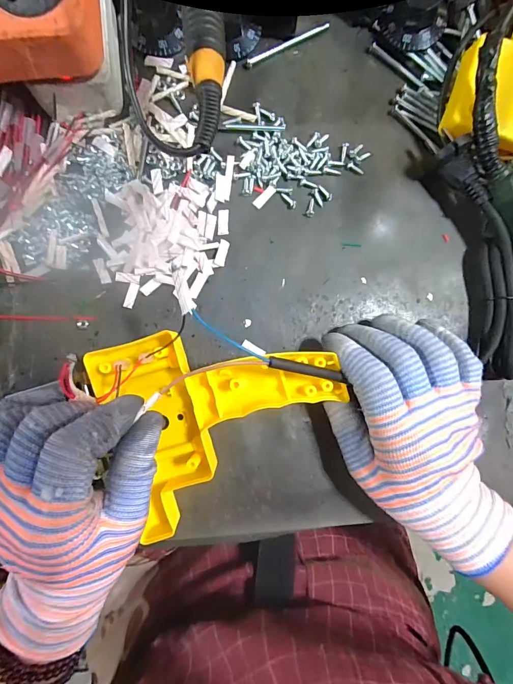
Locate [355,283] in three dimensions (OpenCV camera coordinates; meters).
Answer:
(0.075, -0.044, 0.266)

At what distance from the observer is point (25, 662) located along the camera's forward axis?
0.183m

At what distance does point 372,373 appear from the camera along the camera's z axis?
0.207 m

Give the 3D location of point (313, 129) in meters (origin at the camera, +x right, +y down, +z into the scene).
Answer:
(0.043, -0.161, 0.269)

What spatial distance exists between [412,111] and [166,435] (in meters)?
0.305

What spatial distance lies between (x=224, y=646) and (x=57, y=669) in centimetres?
9.1

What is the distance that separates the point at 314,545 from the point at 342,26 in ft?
1.396

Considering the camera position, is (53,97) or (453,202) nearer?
(53,97)

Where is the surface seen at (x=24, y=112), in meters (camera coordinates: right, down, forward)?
(-0.163, -0.162, 0.249)

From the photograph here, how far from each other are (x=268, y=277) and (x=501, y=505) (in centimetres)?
21.6

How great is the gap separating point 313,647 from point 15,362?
25.6 cm

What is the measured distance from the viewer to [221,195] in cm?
25.9

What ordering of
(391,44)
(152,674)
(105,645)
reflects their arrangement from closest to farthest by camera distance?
1. (152,674)
2. (391,44)
3. (105,645)

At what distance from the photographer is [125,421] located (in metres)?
0.178

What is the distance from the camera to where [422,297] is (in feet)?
0.886

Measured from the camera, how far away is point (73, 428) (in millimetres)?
162

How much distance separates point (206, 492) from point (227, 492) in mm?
15

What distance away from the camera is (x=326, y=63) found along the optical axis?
0.275 metres

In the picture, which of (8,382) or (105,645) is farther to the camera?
(105,645)

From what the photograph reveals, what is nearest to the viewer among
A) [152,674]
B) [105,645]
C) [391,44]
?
[152,674]

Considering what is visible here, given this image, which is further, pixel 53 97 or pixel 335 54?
pixel 335 54

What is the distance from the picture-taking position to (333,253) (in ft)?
0.875

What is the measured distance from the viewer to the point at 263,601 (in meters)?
0.261
